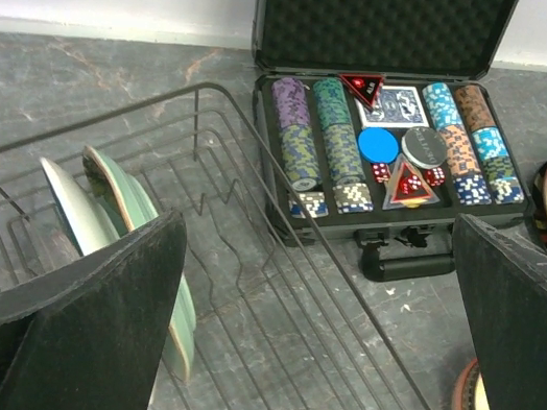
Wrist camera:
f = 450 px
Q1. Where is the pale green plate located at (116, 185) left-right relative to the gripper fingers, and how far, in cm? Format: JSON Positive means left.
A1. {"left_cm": 13.7}

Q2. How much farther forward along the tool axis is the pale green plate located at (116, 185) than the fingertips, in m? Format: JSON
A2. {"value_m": 0.102}

